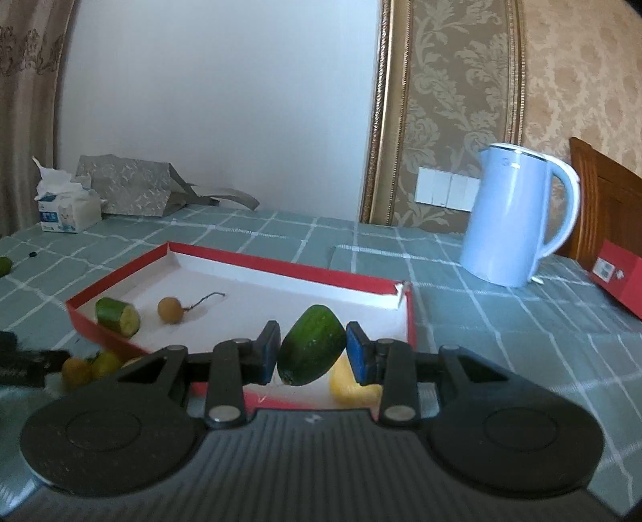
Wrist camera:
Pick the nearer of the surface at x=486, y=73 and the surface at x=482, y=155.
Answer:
The surface at x=482, y=155
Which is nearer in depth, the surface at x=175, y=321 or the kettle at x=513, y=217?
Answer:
The surface at x=175, y=321
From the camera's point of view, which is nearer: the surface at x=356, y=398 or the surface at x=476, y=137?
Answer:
The surface at x=356, y=398
